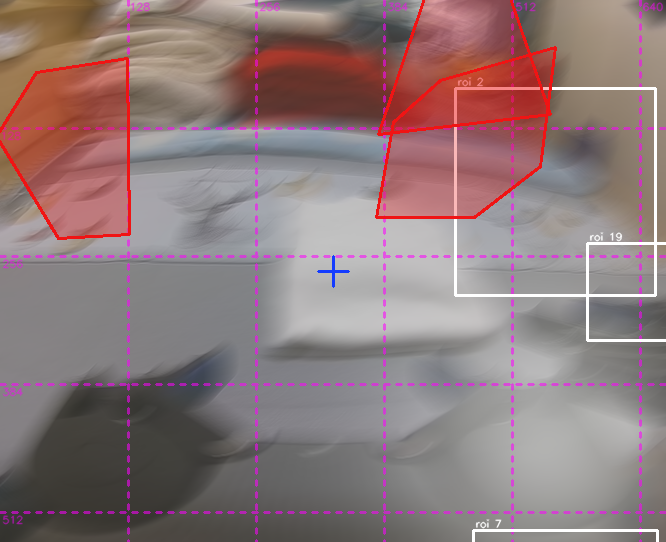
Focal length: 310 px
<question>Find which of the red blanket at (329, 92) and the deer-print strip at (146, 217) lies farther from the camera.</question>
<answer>red blanket</answer>
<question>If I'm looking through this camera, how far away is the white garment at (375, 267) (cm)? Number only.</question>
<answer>33.0</answer>
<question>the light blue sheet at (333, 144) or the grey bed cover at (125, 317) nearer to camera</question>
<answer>grey bed cover</answer>
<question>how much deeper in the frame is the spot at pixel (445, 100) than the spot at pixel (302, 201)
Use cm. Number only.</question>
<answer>80.0</answer>
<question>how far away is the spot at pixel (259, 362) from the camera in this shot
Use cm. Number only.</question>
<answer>28.7</answer>
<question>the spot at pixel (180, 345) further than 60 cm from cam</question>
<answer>no</answer>
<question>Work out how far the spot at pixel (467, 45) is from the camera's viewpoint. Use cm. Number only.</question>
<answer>159.4</answer>
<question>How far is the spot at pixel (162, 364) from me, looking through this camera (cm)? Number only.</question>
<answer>27.1</answer>
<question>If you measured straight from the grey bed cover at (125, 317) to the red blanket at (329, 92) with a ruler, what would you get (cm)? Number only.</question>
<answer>78.5</answer>
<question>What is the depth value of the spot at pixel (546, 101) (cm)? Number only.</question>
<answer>115.3</answer>
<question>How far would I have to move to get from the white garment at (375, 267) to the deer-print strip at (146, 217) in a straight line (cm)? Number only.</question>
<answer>38.8</answer>
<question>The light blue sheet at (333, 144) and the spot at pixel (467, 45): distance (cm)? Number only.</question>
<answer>190.6</answer>
